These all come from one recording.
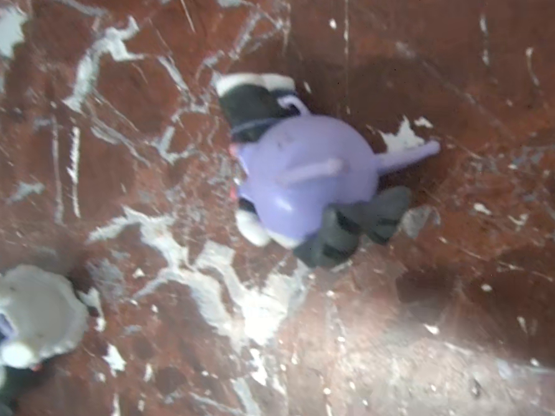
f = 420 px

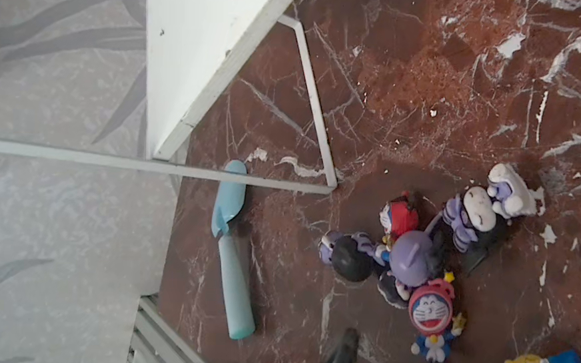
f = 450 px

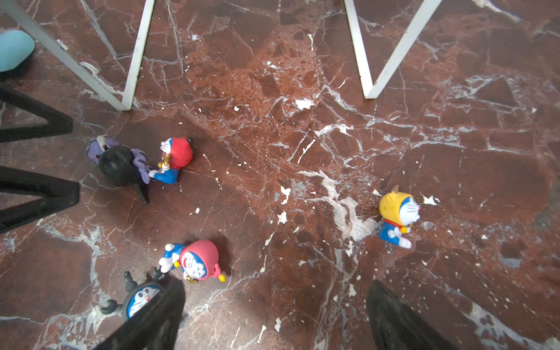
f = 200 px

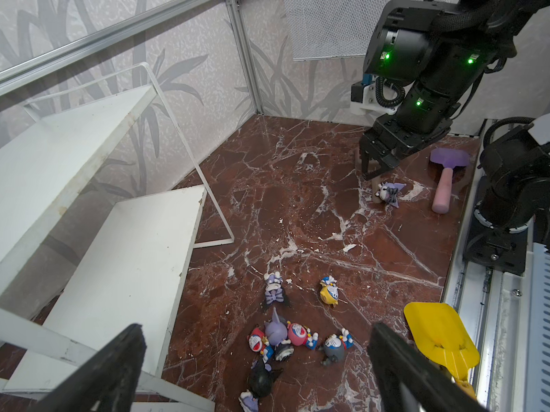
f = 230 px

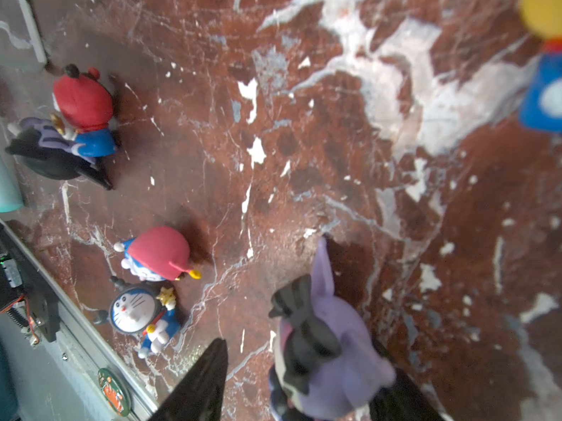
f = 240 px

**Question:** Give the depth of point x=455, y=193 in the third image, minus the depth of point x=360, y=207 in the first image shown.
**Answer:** 90 mm.

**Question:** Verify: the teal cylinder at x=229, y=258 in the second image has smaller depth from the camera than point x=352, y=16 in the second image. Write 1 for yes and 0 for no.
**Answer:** 0

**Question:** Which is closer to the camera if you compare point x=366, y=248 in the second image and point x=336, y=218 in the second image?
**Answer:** Point x=366, y=248 in the second image.

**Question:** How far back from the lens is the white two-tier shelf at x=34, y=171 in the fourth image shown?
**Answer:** Approx. 195 mm.

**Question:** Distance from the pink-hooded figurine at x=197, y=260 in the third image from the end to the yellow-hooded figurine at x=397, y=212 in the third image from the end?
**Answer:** Approx. 165 mm.

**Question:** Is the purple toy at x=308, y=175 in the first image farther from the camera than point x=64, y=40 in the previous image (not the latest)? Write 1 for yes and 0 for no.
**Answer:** 0

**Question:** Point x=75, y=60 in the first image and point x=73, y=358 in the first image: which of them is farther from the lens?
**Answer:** Point x=73, y=358 in the first image.

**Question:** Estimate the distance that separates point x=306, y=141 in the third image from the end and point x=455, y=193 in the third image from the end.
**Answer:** Approx. 152 mm.

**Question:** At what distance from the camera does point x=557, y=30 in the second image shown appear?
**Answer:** Approx. 254 mm.

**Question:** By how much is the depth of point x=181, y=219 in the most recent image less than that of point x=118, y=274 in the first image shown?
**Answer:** 33 mm.

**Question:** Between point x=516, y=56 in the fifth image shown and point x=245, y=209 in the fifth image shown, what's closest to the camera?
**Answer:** Point x=516, y=56 in the fifth image shown.

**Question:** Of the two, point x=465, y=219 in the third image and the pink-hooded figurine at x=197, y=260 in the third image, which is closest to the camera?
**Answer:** The pink-hooded figurine at x=197, y=260 in the third image.

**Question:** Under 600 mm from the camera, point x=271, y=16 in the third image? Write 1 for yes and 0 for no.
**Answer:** 1

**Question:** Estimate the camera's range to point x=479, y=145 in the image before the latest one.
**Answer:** Approx. 578 mm.

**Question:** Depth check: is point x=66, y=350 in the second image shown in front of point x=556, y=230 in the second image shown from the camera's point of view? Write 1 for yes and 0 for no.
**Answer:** 0

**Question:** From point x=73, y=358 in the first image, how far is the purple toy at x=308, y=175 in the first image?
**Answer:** Approx. 151 mm.

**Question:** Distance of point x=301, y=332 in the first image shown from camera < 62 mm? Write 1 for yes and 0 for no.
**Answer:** 0

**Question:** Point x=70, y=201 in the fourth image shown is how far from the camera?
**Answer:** Approx. 165 mm.

